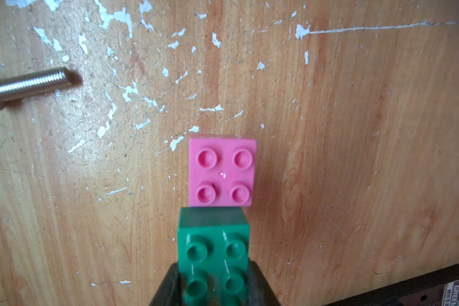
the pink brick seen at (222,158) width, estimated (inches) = 1.2
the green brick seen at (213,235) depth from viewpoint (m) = 0.080
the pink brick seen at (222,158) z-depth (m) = 0.088
